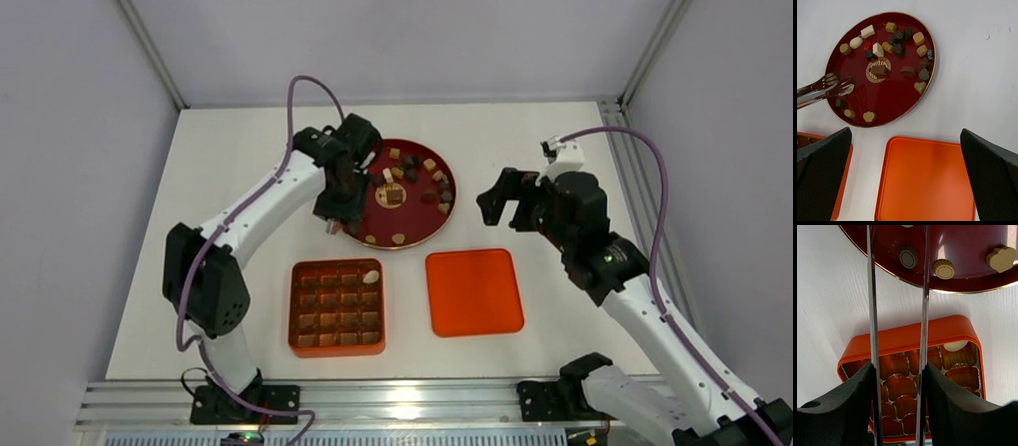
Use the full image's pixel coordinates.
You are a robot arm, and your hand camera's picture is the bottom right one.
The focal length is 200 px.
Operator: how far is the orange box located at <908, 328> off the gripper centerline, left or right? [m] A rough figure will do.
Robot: 0.01m right
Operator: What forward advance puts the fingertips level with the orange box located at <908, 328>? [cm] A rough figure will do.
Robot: 11cm
